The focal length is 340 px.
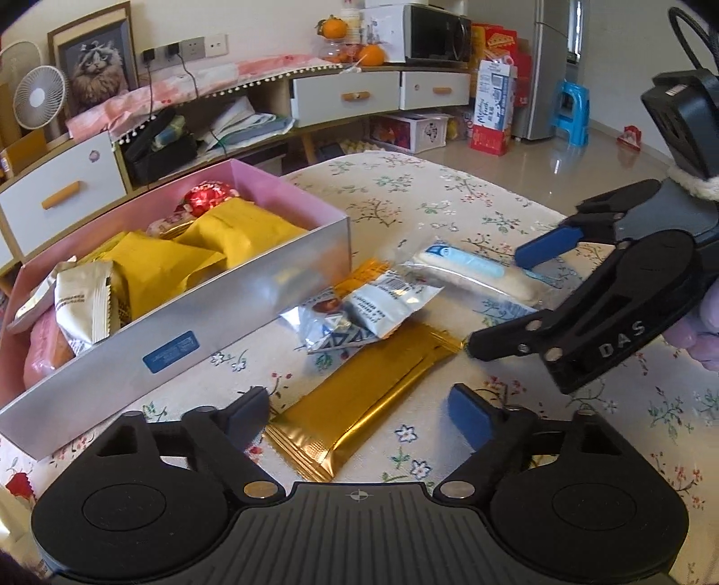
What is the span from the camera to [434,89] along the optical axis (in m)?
1.15

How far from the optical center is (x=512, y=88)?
1129mm

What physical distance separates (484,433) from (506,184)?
127.9 cm

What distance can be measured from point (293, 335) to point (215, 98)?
964 mm

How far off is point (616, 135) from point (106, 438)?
13.031 feet

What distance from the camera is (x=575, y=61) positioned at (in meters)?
2.25

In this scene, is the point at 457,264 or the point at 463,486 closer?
the point at 463,486

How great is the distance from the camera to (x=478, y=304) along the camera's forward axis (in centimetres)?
20.1

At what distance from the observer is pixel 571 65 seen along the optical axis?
2.33 meters

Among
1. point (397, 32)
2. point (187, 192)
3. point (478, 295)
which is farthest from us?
point (397, 32)

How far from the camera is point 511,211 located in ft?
0.96

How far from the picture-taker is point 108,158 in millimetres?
602

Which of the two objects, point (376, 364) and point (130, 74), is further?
point (130, 74)

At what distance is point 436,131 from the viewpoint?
131.3cm

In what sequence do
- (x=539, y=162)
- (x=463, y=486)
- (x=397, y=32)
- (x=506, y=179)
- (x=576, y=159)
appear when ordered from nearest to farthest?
(x=463, y=486), (x=397, y=32), (x=506, y=179), (x=539, y=162), (x=576, y=159)

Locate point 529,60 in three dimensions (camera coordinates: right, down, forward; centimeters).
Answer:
(85.2, -126.5, 117.9)

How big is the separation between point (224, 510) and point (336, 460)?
0.08 metres

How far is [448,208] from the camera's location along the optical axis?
294mm

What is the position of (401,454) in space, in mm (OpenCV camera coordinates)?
(17, 62, 135)

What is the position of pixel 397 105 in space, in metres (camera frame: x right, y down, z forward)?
(0.140, -0.786, 1.108)

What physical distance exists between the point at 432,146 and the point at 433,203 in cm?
125.4

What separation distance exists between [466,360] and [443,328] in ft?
0.08

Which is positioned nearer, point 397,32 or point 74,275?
point 74,275
